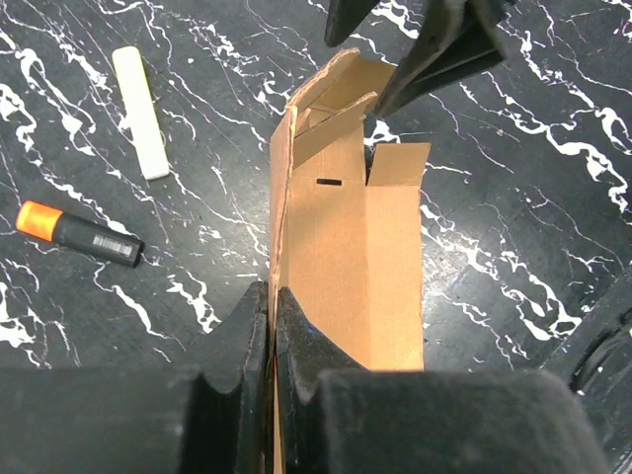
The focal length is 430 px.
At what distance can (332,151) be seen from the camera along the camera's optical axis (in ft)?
1.107

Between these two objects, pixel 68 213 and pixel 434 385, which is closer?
pixel 434 385

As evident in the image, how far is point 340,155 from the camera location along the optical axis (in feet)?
1.122

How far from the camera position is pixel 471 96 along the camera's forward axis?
0.405m

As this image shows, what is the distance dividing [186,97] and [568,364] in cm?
41.2

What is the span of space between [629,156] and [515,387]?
473 mm

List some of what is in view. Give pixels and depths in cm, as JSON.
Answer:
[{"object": "white bar", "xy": [140, 111], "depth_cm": 36.0}, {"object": "orange-capped marker", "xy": [78, 233], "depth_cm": 34.1}, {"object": "wall", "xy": [331, 246], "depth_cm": 33.2}]

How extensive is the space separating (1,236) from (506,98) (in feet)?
1.544

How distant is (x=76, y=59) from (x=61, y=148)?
8.5cm

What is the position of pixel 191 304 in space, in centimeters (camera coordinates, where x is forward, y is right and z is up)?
(35.8, -10.8, -5.8)

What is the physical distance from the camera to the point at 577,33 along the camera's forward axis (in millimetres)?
422

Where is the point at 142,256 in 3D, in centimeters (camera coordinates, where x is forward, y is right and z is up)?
(35.9, -15.1, -1.7)

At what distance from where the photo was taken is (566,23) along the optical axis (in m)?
0.423

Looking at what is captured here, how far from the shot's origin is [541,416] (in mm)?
33

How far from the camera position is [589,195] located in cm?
40.5

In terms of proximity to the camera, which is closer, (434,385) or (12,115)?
(434,385)

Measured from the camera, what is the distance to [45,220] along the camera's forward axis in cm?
33.8
